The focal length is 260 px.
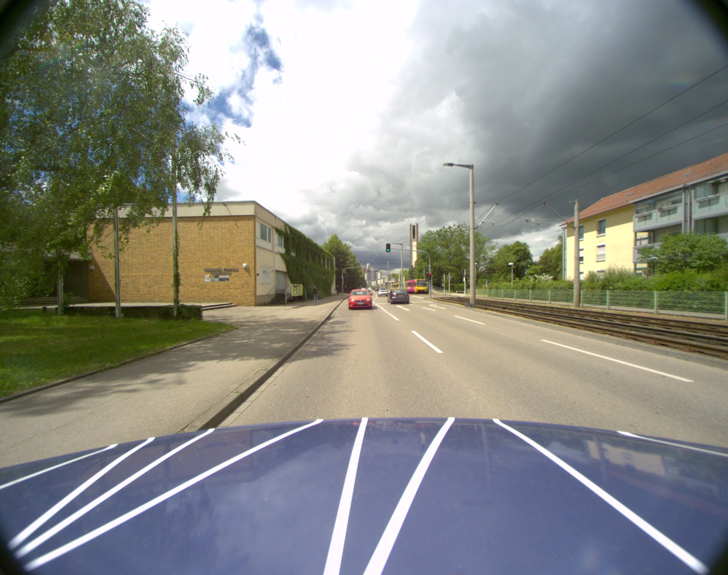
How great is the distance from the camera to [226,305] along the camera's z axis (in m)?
19.3

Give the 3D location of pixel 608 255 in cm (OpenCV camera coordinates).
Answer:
(2450, -355, 2577)

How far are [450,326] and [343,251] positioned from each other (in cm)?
4857

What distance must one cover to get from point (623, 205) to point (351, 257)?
44757mm

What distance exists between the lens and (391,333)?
915 centimetres

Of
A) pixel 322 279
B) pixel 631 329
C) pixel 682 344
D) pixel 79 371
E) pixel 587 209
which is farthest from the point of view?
pixel 322 279

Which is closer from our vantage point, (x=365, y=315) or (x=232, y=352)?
(x=232, y=352)

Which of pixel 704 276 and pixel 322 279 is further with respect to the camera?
pixel 322 279

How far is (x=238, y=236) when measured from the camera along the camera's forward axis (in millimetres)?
19968

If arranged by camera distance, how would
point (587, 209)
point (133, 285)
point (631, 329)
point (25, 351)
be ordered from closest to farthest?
1. point (25, 351)
2. point (631, 329)
3. point (133, 285)
4. point (587, 209)

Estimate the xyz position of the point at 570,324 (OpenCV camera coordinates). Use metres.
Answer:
(8.80, 1.46, 10.97)

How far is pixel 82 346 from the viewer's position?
6281 millimetres

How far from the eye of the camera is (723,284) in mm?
11530

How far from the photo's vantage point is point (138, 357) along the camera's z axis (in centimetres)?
559

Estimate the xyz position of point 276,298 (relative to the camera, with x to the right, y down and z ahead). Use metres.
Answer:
(-8.39, 0.81, 24.19)

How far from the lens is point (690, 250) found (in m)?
15.2

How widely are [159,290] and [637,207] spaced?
4005cm

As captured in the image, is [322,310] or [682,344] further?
[322,310]

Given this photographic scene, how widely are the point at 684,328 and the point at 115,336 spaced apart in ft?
61.2

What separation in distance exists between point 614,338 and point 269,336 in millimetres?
11048

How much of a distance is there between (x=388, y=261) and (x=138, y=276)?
2360 inches

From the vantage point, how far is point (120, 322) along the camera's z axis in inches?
401

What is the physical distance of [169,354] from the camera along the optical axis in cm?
598
